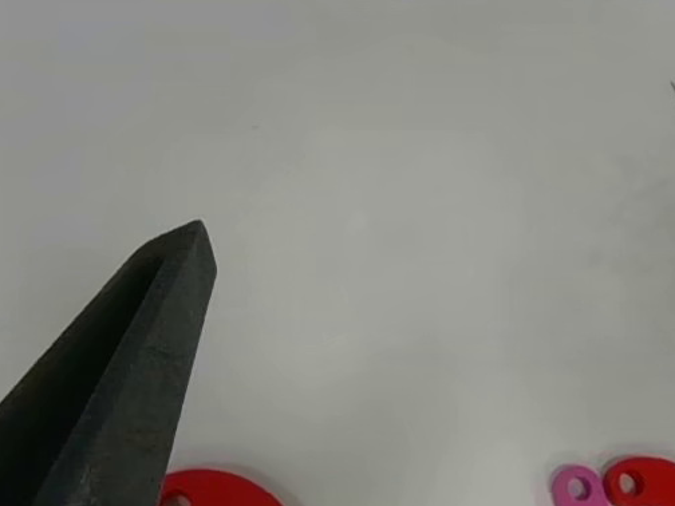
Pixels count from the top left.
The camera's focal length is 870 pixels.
Query: Identify whichever of pixel 134,459 and pixel 343,459 lies farther from the camera.
Result: pixel 343,459
Query: Tell me the distance from the viewpoint to pixel 103,396.
Result: 3.6 inches
Query: What's the depth of pixel 606,495 in this frame?
Result: 11.9 inches
Query: Is the gap between the camera and pixel 484,186 smaller than 30 inches? Write 1 for yes and 0 for no.
Result: 1
Query: From where this photo was taken, how far away is pixel 631,490?
Result: 12.3 inches
